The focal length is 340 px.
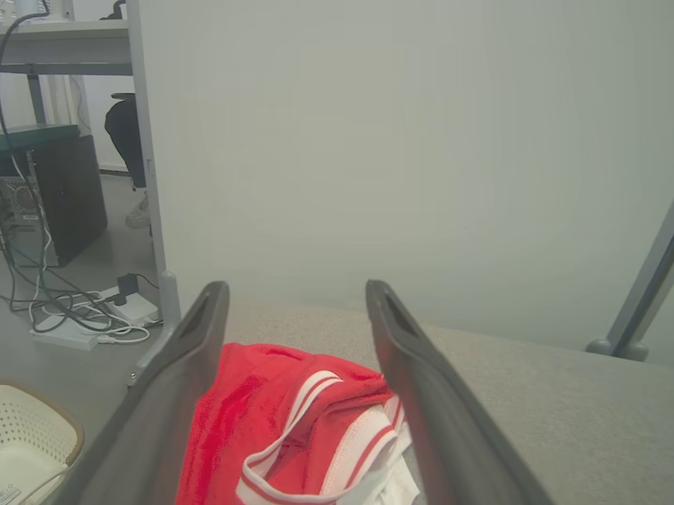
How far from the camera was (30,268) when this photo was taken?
1217mm

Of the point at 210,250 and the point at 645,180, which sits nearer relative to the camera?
the point at 645,180

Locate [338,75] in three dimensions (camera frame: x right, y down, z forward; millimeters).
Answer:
(0, -308, 613)

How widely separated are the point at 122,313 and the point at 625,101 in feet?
4.20

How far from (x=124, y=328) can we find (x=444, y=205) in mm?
923

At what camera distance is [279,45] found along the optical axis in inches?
23.70

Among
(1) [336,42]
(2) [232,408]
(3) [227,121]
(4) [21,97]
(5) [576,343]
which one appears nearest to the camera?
(2) [232,408]

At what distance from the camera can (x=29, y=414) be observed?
1.796 ft

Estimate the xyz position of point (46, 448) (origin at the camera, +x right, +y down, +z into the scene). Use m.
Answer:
(-0.540, 0.367, 0.557)

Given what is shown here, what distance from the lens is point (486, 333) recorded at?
75.5cm

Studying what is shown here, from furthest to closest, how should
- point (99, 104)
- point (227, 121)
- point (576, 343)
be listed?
point (99, 104) → point (576, 343) → point (227, 121)

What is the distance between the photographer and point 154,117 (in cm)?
67.0

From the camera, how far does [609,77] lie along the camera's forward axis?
56.9 centimetres

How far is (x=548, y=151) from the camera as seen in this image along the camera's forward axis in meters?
0.62

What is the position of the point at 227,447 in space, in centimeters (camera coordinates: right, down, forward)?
(-6.8, 12.1, 20.1)

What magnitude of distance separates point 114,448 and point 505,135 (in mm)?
690

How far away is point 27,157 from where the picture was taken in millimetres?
1084

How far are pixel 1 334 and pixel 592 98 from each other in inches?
59.37

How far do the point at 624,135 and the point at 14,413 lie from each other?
117.4 centimetres

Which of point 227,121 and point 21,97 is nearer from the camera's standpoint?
point 227,121

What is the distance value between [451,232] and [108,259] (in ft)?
4.68

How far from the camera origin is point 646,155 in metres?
0.60

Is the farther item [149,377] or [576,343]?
[576,343]
